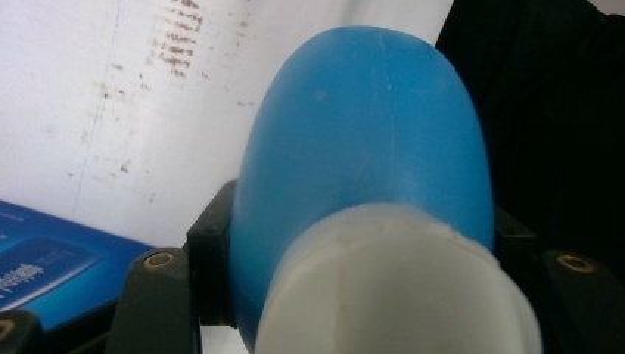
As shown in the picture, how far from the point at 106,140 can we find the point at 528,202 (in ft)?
1.520

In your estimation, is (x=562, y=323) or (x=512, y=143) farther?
(x=512, y=143)

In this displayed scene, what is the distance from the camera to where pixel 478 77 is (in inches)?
15.86

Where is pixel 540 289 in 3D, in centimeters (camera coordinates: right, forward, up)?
(5.3, 7.4, -2.6)

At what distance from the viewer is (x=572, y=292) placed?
6.7cm

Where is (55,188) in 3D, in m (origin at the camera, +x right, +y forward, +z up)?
(-0.278, 0.342, -0.011)

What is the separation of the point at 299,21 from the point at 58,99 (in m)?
0.258

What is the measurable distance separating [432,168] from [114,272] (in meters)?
0.318

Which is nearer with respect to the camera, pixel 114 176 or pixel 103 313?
pixel 103 313

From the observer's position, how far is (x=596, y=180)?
0.318 metres

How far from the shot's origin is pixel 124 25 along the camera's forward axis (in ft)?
1.020

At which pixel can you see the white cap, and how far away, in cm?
(398,288), 5.7 cm

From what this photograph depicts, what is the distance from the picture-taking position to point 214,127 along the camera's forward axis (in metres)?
0.333

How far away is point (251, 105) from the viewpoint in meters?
0.329

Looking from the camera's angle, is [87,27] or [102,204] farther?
[102,204]

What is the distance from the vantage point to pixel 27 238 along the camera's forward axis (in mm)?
297

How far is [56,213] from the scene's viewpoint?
1.141 ft
